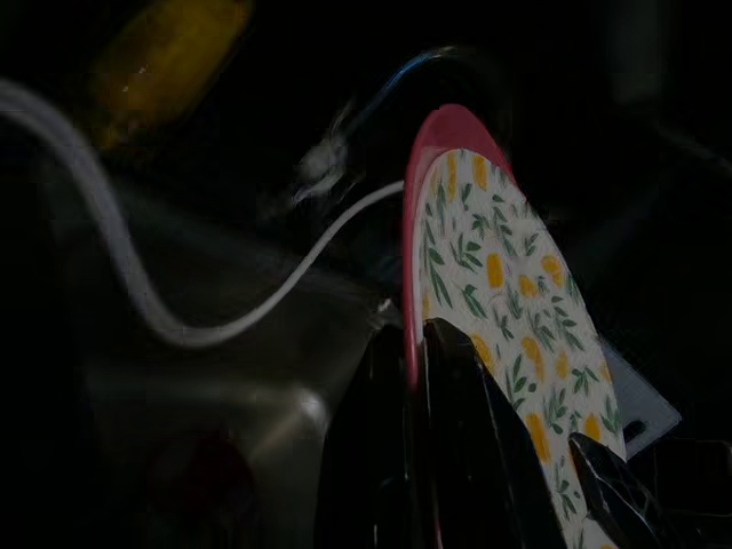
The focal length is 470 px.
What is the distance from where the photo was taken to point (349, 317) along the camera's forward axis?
0.657m

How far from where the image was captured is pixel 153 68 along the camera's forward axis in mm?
369

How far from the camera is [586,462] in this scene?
0.202 meters

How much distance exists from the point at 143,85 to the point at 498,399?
39.8cm

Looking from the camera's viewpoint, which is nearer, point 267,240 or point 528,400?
point 528,400

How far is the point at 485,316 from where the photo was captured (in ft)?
0.551

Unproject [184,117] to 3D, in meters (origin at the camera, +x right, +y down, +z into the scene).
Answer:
(-0.187, -0.156, 0.465)

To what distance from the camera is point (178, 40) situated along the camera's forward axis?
1.197ft

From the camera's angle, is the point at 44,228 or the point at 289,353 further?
the point at 289,353

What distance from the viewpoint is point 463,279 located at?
160 mm

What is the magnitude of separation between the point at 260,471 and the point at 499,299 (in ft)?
1.582

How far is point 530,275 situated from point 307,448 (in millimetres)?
525

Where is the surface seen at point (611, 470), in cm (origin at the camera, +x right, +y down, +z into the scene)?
(10.6, 8.7, 20.6)

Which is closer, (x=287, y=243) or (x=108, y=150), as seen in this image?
(x=108, y=150)

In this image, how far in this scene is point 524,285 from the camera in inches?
8.02

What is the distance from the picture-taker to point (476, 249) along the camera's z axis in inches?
6.89

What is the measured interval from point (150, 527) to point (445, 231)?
399 mm

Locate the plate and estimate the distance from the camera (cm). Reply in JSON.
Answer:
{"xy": [492, 276], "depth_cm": 18.1}
